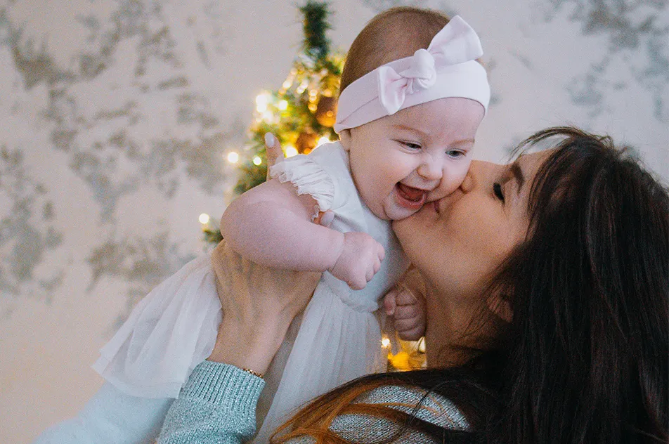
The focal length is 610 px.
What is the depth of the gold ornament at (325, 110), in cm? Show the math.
Edge pixels: (325, 96), (325, 126)
Physical span ≈ 10.2 cm
Apparent span = 126 - 96 = 30 px
Distance from the camera = focal length × physical span / apparent span = 610 × 10.2 / 30 = 207.4 cm
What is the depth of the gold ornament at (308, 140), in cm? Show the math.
Edge pixels: (295, 142), (317, 142)
Physical span ≈ 7.6 cm
Apparent span = 317 - 295 = 22 px
Distance from the camera = focal length × physical span / apparent span = 610 × 7.6 / 22 = 210.7 cm
